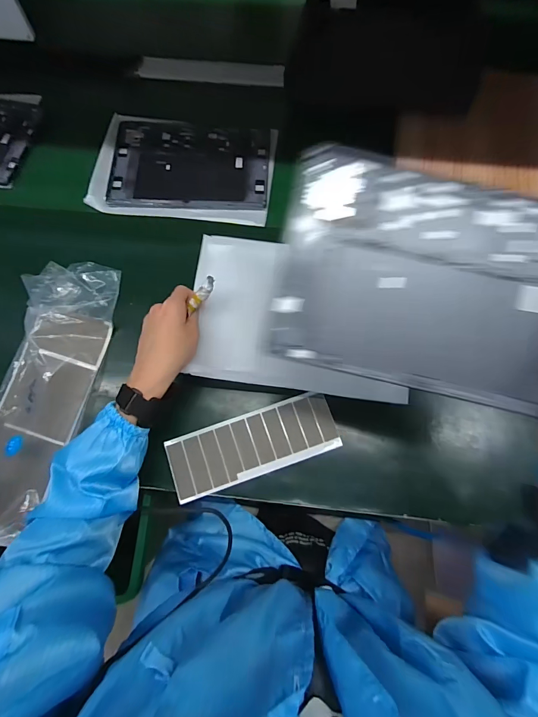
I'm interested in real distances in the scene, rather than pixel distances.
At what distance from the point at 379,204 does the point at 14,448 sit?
49.0cm

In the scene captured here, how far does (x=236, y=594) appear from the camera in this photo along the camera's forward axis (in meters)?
0.424

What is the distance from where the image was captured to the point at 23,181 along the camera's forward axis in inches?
22.69

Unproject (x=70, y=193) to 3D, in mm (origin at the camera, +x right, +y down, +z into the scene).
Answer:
(-311, -259, 554)

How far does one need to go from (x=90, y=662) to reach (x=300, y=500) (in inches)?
10.06

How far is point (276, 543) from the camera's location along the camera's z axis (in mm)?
542

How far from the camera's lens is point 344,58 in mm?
651

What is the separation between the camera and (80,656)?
0.276 metres

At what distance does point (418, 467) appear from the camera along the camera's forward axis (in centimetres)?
45.4

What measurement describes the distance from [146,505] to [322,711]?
0.420 metres

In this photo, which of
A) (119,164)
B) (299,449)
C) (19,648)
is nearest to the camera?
(19,648)

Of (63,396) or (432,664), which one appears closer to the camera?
(432,664)

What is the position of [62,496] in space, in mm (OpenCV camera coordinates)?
(-209, 140, 358)

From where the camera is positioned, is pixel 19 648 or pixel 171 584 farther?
pixel 171 584

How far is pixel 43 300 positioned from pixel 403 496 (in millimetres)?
532

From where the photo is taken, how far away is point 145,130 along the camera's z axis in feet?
1.968

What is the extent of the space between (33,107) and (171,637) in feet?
2.694

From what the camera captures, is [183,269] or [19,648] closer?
[19,648]

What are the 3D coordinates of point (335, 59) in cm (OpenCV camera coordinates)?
(12.4, -55.5, 65.5)

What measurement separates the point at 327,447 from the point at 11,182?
0.649 m

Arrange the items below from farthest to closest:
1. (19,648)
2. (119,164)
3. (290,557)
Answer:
(119,164) → (290,557) → (19,648)

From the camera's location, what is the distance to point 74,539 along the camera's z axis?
34.9 centimetres

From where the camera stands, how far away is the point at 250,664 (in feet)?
0.961
